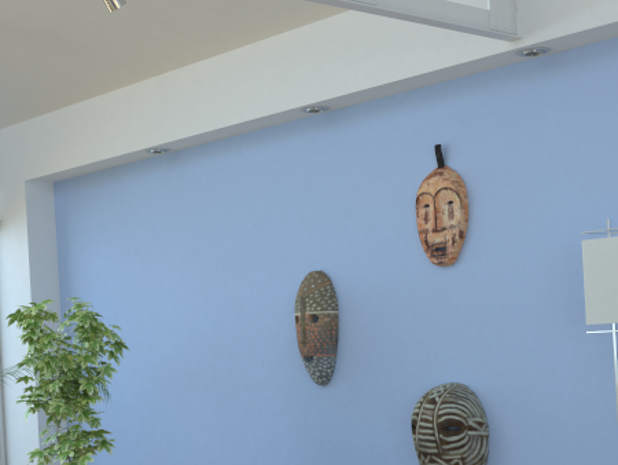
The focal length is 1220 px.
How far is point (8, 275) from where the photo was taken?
7404 mm

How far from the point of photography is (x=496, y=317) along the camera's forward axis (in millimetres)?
4969

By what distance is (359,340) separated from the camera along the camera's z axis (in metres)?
5.52

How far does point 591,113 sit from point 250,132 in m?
1.96

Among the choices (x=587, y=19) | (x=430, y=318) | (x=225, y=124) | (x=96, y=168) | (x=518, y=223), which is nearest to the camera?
(x=587, y=19)

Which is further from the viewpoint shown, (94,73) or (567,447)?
(94,73)

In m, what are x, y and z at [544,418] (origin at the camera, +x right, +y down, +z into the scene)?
(0.93, 0.73, 4.78)

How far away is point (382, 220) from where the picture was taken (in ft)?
17.8

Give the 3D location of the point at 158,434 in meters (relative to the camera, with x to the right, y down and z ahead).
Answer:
(-0.83, 1.10, 6.61)

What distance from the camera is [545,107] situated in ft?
15.9

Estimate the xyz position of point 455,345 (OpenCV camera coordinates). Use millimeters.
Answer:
(614, 477, 5121)

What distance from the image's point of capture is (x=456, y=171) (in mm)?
5146

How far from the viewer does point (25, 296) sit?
7.26m

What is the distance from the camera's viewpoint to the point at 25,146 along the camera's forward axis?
7.27 m

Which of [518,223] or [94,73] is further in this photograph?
[94,73]

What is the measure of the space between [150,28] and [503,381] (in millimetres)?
2387

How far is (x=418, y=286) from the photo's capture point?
17.3ft

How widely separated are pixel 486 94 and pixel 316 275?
1200 millimetres

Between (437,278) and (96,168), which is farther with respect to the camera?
(96,168)

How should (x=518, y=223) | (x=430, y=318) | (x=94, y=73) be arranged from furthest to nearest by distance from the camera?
(x=94, y=73)
(x=430, y=318)
(x=518, y=223)

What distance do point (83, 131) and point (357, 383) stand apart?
7.65 feet

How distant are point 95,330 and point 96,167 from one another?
5.40ft

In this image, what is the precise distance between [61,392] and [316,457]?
4.12 feet
